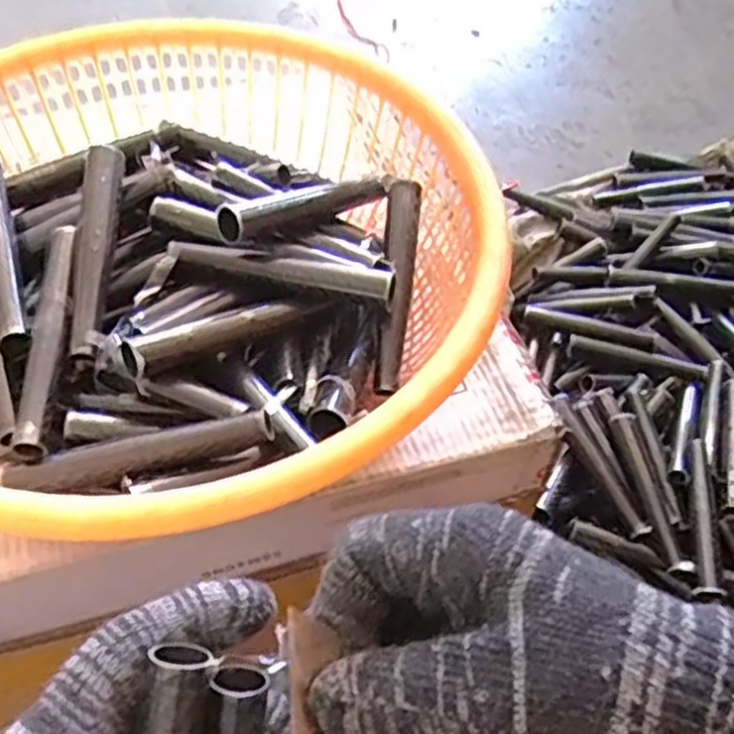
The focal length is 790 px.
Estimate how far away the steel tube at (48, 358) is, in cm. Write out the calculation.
Endpoints: (69, 225), (25, 461)
True span ≈ 14.1 cm
Apparent span = √((69 - 25)² + (461 - 225)²) = 240 px
Distance from the camera = focal length · true span / apparent span = 790 · 14.1 / 240 = 46.4 cm
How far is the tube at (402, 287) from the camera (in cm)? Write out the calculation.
Endpoints: (405, 180), (389, 395)
True span ≈ 14.2 cm
Apparent span = √((405 - 389)² + (395 - 180)²) = 216 px
Distance from the camera = focal length · true span / apparent span = 790 · 14.2 / 216 = 51.9 cm
